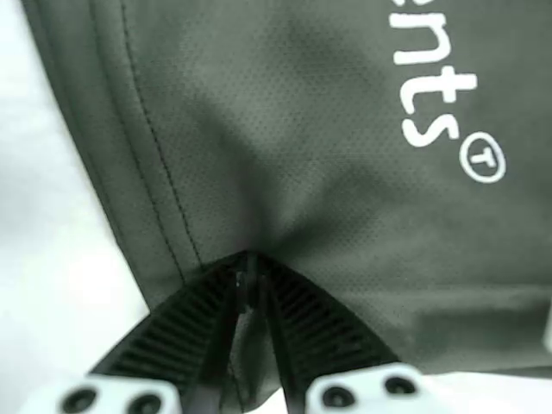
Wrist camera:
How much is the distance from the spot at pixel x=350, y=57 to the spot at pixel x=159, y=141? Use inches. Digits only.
2.1
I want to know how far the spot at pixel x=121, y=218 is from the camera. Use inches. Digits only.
4.4
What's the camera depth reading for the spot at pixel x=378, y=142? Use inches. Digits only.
4.2
